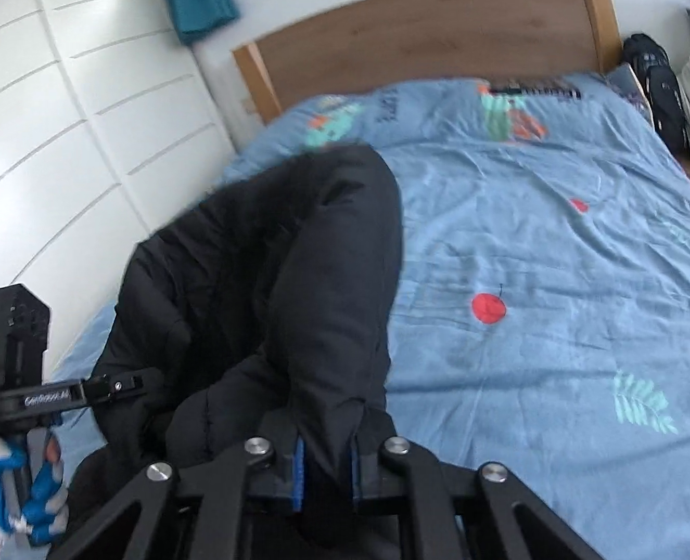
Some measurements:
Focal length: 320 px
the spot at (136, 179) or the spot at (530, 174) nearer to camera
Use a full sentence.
In this photo, of the spot at (136, 179) and the spot at (530, 174), the one closer to the camera is the spot at (530, 174).
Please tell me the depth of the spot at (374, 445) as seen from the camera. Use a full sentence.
The camera sees the spot at (374, 445) at a depth of 7.6cm.
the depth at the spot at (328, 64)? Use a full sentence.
From the lens, the spot at (328, 64) is about 111.2cm away.
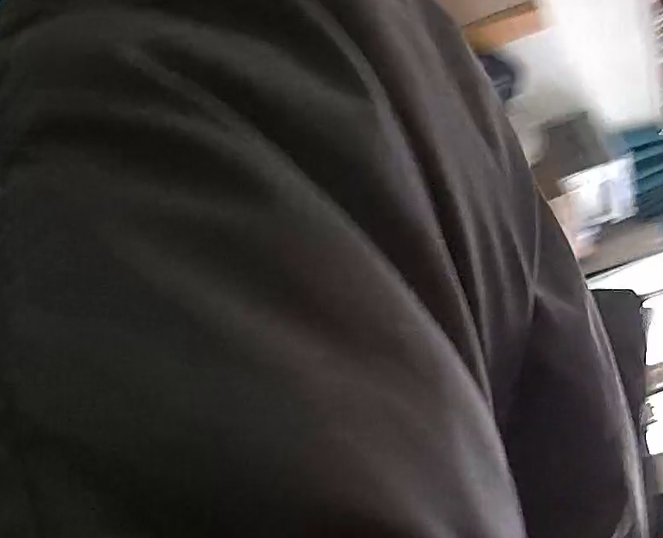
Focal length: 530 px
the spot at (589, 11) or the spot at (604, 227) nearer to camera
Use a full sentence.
In this photo, of the spot at (589, 11) and the spot at (604, 227), the one closer to the camera is the spot at (589, 11).
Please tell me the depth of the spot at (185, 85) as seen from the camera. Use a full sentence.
The camera sees the spot at (185, 85) at a depth of 6.8cm.
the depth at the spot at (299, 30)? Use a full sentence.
From the lens, the spot at (299, 30) is about 7.6cm away.
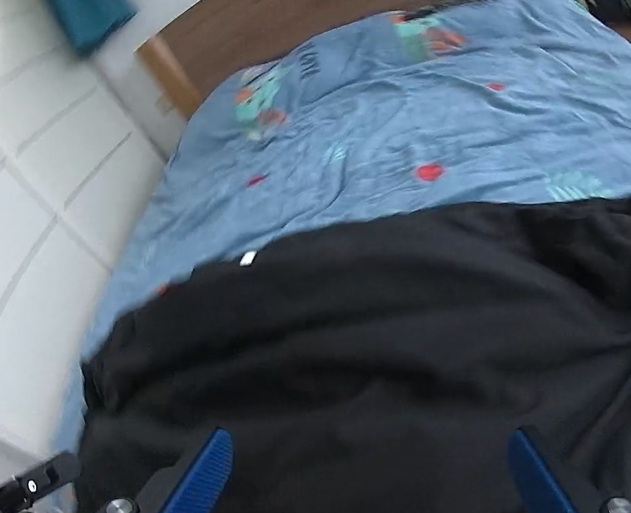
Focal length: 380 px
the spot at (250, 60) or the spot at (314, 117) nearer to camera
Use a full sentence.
In this photo, of the spot at (250, 60) and the spot at (314, 117), the one closer to the camera is the spot at (314, 117).
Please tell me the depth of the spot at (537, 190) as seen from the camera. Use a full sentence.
The camera sees the spot at (537, 190) at a depth of 42.2cm.
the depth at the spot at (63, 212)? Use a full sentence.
From the lens, the spot at (63, 212) is about 121.3cm away.
